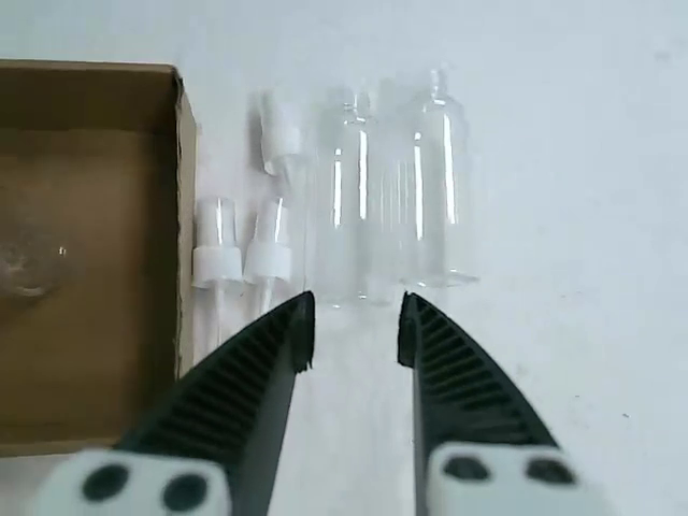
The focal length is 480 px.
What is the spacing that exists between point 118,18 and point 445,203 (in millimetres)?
222

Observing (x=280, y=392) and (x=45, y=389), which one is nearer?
(x=280, y=392)

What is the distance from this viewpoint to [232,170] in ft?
0.884

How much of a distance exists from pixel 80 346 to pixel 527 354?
9.07 inches

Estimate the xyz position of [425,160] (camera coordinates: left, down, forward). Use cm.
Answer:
(-4.2, -5.8, 28.9)

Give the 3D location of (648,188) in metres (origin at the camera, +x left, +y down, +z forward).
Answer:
(-0.184, -0.044, 0.303)

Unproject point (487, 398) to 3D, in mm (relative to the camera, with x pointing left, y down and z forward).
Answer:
(-27, 28, 97)

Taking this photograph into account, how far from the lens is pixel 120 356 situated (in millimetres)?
243

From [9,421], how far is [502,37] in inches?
14.24

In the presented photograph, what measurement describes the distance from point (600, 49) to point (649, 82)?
0.040 meters

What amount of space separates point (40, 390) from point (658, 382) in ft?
1.049

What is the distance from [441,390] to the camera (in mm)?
100

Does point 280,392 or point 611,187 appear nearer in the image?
point 280,392

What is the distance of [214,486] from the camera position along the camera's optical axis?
7.2cm

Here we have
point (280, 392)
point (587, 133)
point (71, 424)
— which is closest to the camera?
point (280, 392)

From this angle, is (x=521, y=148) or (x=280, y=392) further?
(x=521, y=148)

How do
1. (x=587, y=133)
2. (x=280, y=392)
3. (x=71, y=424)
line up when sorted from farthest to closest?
(x=587, y=133) → (x=71, y=424) → (x=280, y=392)

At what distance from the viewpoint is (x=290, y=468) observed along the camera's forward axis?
0.761ft

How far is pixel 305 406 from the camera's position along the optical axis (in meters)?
0.240

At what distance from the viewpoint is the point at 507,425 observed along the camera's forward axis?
8.9 centimetres

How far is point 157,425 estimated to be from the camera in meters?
0.087

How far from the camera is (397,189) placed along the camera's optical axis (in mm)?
282

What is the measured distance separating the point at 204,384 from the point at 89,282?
0.185 metres
